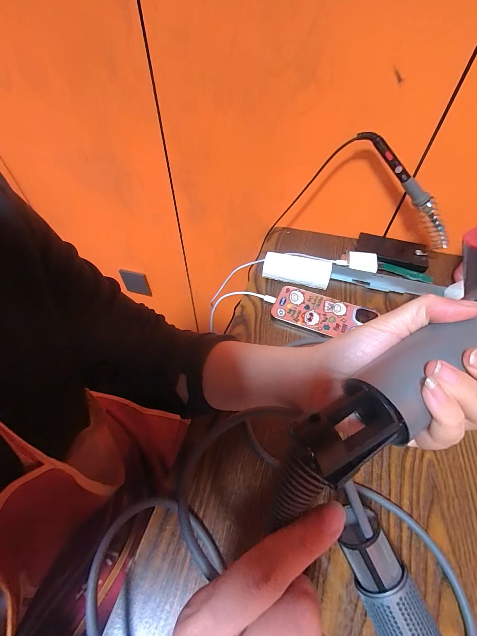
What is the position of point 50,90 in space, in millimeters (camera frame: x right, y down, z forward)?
(-346, -420, 476)

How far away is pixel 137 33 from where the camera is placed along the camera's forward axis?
38.9cm

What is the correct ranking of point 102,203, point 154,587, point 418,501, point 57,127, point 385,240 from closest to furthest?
point 154,587, point 418,501, point 385,240, point 57,127, point 102,203

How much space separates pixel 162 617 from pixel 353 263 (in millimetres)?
465

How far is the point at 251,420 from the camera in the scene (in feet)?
0.919

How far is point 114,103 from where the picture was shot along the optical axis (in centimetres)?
48.6

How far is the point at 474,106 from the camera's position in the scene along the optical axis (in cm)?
38.7

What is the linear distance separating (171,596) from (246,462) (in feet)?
0.356

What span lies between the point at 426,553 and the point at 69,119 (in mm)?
826

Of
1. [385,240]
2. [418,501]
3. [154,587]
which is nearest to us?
[154,587]

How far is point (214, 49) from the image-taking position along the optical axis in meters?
0.373

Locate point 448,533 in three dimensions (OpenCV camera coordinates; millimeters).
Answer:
(178, 183, 219)

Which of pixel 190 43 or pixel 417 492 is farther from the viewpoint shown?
pixel 190 43

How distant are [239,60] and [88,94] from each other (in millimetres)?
306

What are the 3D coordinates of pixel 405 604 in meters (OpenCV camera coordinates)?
(0.105, 0.181, 0.162)

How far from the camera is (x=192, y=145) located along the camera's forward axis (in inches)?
20.64

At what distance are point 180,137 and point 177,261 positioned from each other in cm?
28.3

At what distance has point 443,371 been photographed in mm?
116

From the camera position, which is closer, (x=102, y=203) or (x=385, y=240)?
(x=385, y=240)

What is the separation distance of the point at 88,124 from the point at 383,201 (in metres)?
0.598

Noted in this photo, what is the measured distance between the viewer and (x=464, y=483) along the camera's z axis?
0.796 ft

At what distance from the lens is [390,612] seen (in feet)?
0.534

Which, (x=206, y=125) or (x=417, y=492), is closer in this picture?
(x=417, y=492)
